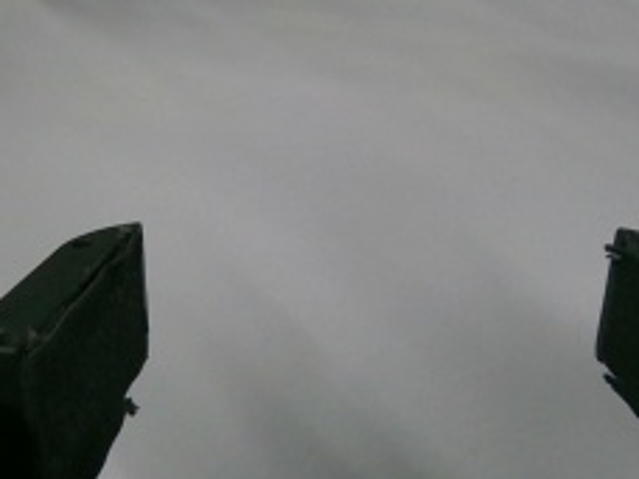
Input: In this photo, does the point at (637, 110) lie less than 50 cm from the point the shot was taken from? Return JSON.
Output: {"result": true}
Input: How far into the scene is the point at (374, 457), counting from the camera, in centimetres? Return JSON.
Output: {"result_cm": 15.5}
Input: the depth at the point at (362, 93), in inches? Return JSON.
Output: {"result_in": 8.9}
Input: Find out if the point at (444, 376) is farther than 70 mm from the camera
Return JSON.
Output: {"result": true}
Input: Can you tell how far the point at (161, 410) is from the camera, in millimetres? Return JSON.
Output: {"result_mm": 164}
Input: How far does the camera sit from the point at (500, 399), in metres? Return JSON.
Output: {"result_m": 0.161}
